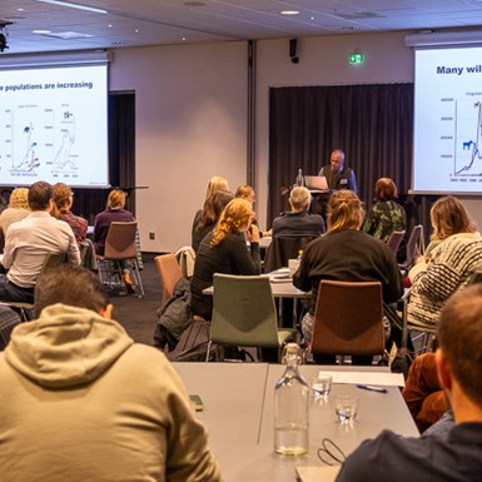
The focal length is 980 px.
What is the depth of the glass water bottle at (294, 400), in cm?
277.3
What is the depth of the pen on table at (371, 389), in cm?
334.6
